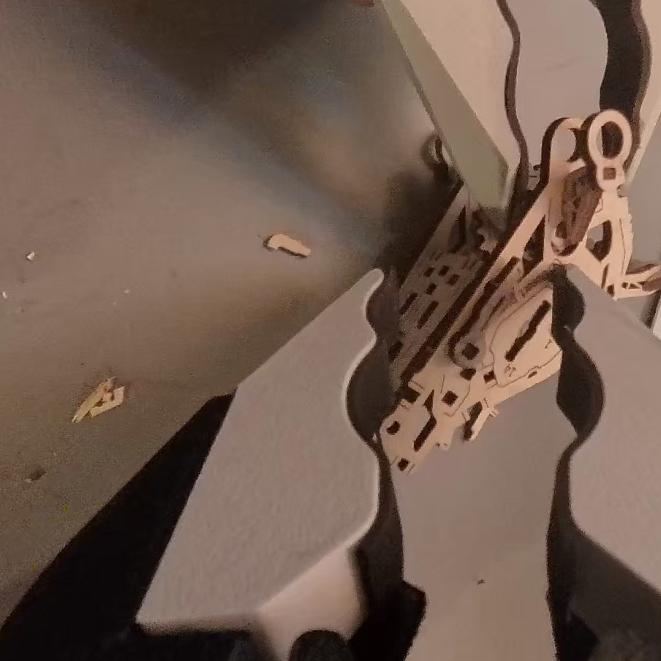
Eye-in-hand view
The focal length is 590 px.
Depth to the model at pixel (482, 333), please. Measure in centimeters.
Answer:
13.7 cm.
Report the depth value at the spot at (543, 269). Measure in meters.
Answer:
0.141 m.
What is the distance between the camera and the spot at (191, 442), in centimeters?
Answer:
9.1 cm.
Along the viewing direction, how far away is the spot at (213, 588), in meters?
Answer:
0.070 m.
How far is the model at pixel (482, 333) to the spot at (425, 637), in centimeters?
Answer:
11.6 cm.
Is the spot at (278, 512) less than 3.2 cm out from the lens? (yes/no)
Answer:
No.
